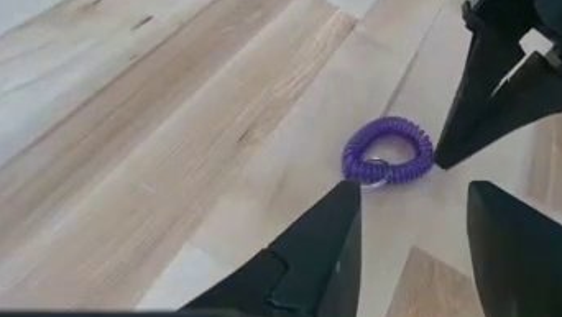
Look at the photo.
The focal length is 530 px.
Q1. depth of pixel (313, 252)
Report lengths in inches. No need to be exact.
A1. Approximately 3 inches

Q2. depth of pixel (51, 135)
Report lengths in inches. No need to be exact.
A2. Approximately 10 inches

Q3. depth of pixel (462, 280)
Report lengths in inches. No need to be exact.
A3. Approximately 10 inches

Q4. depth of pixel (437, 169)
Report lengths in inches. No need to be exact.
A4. Approximately 12 inches

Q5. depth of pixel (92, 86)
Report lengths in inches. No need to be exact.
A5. Approximately 11 inches

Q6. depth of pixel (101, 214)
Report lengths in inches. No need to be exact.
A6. Approximately 9 inches

